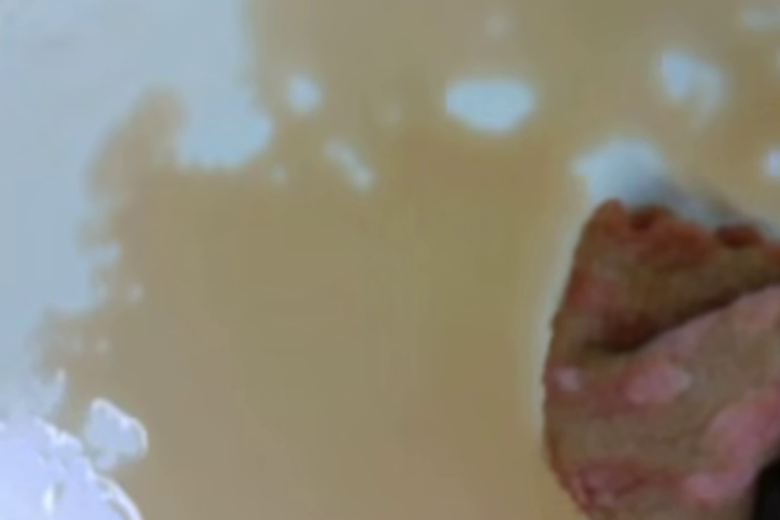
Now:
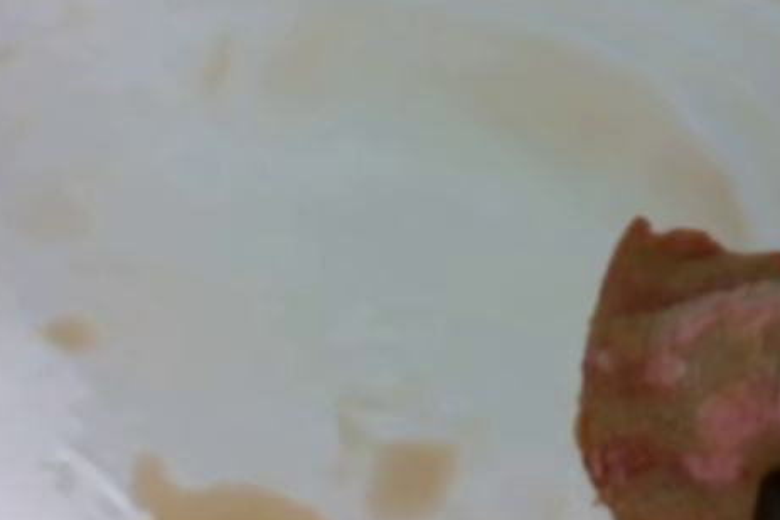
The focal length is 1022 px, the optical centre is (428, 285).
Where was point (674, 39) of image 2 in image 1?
out of view
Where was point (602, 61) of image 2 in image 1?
out of view
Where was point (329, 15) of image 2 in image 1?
out of view
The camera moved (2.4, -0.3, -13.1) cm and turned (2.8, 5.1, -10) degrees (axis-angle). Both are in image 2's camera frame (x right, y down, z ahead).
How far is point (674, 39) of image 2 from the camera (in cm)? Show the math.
In image 1: out of view, so can't triangulate
Depth by eye ≈ 24.1 cm
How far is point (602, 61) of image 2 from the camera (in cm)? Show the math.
In image 1: out of view, so can't triangulate
Depth by eye ≈ 24.3 cm
